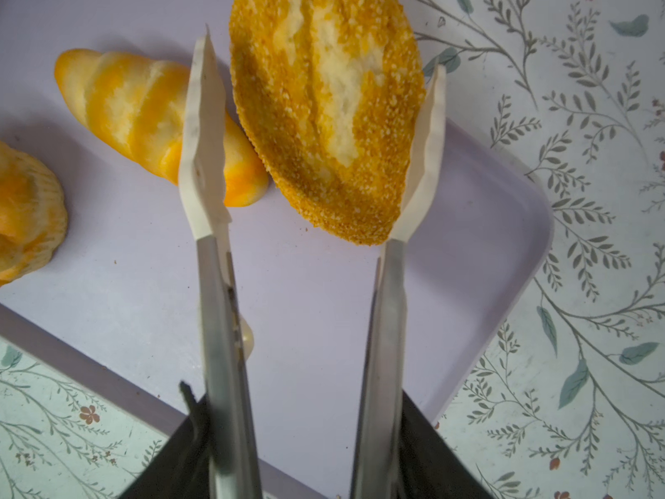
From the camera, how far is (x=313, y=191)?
0.472ft

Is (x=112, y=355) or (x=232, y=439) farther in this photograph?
(x=112, y=355)

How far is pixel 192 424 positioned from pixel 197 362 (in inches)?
5.51

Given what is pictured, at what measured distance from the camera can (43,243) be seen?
0.504ft

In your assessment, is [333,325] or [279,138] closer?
[279,138]

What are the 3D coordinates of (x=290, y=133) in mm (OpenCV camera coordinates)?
(-21, -53, 133)

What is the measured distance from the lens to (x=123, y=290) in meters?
0.181

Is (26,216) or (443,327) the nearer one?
(26,216)

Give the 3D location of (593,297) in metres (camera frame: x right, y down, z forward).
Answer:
(0.195, 0.033, 0.230)

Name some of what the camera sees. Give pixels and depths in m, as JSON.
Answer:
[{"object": "loaf", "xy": [312, 181], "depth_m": 0.142}]

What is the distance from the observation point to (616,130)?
0.218m

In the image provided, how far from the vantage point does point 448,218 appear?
205mm

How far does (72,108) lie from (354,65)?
158 mm

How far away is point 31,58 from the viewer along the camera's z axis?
0.515 feet

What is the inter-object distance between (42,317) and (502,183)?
33.3 cm

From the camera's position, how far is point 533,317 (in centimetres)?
22.6

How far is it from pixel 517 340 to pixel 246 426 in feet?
0.735

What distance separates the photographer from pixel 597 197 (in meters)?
0.222
